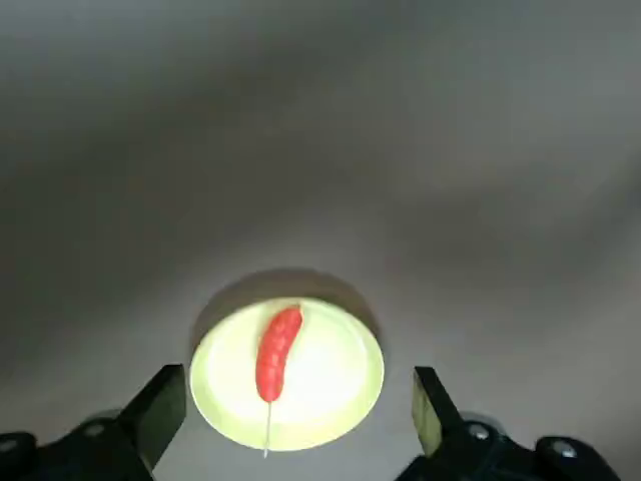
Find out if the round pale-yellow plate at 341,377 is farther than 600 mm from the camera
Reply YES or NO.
NO

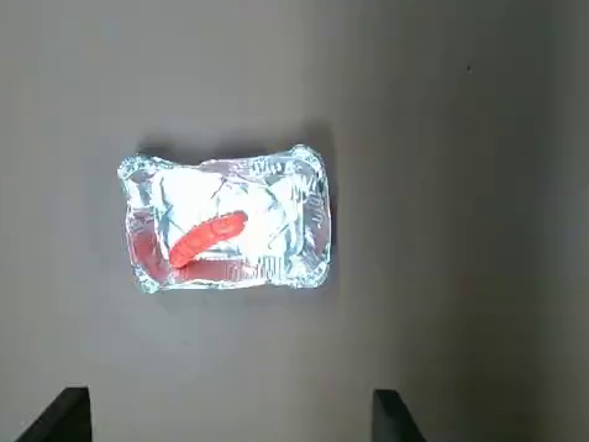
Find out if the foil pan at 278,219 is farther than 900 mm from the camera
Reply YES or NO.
NO

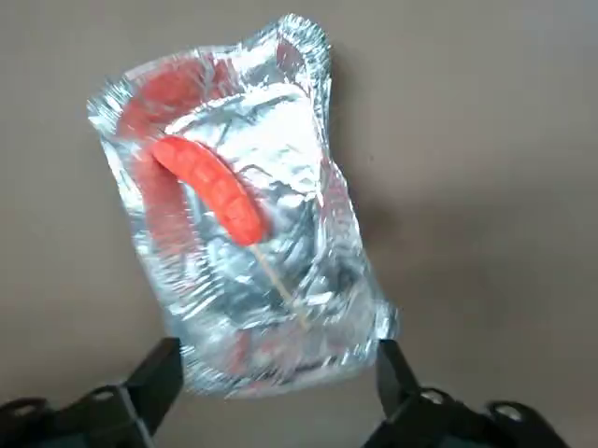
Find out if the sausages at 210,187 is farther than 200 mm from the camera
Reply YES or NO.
YES

